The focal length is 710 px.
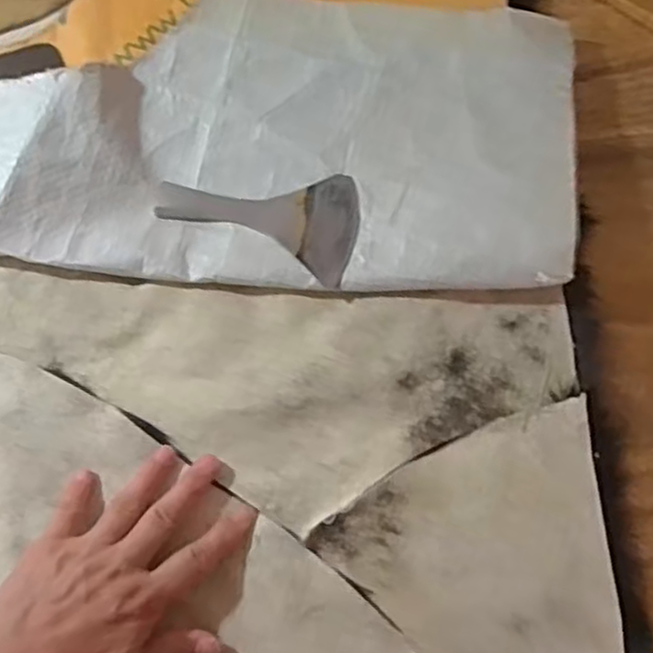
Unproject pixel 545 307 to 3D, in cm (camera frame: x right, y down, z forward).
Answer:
(14.4, -1.0, 48.8)

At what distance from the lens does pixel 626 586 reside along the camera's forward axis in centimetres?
44.9

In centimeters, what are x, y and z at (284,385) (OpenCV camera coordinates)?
(-2.9, 4.0, 45.6)

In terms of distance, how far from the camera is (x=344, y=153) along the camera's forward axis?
1.704 feet

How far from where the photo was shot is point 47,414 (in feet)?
1.44

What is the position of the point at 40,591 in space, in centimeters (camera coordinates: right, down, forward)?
(-15.1, 14.0, 35.4)

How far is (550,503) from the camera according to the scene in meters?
0.44

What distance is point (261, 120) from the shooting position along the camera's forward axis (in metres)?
0.52

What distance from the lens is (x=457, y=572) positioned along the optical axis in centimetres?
43.1

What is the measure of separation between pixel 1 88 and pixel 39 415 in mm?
230

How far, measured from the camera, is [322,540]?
0.43 meters

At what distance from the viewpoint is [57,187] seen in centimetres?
47.2

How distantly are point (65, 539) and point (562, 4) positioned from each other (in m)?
0.54

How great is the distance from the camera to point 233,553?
16.52 inches

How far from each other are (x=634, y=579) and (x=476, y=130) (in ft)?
1.04

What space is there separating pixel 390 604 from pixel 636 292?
0.28m

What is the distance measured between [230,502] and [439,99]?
0.32 m

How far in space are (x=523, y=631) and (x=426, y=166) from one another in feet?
1.01
